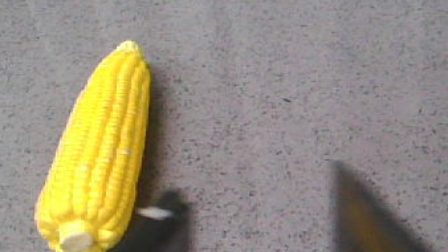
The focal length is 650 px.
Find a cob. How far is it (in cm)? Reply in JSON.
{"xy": [85, 204], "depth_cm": 33.1}
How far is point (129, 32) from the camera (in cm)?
54.3
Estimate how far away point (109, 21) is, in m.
0.56
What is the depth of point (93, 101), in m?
0.40
